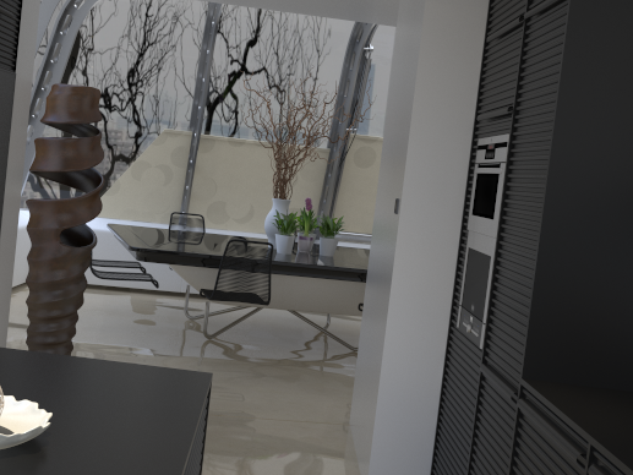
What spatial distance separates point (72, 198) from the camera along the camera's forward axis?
261 inches

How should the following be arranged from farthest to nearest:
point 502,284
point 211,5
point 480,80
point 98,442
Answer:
point 211,5, point 480,80, point 502,284, point 98,442

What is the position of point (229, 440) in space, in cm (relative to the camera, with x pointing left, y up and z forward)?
(46, -106, 568)

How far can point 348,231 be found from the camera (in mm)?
12206

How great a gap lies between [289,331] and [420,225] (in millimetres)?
5116

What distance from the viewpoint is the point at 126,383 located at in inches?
105

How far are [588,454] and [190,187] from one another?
8.92m

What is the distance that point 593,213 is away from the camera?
3507 millimetres

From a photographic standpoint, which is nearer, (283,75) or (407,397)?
(407,397)

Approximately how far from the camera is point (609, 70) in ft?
11.4

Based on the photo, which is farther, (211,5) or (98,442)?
(211,5)

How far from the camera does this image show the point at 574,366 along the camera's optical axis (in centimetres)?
353

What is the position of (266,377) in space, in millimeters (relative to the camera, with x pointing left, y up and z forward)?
(350, -971, 7532)

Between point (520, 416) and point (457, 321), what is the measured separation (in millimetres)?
1307

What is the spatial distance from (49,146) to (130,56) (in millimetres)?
4622

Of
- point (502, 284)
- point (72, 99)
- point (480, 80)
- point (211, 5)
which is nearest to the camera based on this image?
point (502, 284)

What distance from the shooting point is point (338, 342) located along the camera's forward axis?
924 centimetres

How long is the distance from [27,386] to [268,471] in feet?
9.27

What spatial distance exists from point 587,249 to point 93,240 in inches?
160

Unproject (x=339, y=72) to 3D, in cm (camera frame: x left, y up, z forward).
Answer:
(-24, 175, 1164)

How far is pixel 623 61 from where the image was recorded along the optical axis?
348cm

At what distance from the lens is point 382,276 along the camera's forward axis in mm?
5401

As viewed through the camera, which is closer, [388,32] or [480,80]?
[480,80]
